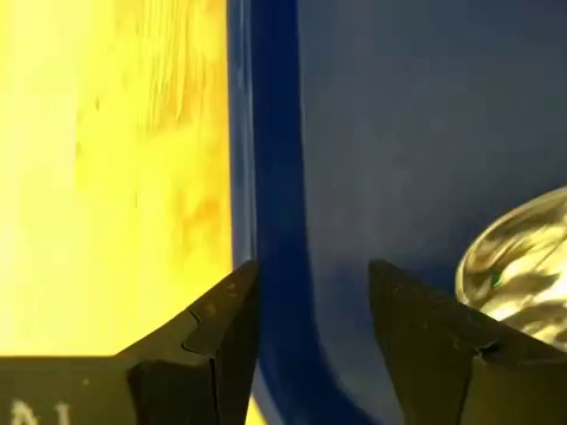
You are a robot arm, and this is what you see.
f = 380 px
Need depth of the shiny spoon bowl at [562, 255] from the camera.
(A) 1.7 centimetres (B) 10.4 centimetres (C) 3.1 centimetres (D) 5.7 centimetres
B
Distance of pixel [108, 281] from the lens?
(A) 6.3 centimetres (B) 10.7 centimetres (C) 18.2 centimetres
C
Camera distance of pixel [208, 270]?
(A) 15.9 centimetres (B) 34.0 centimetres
A
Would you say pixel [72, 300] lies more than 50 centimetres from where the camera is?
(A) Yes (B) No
B
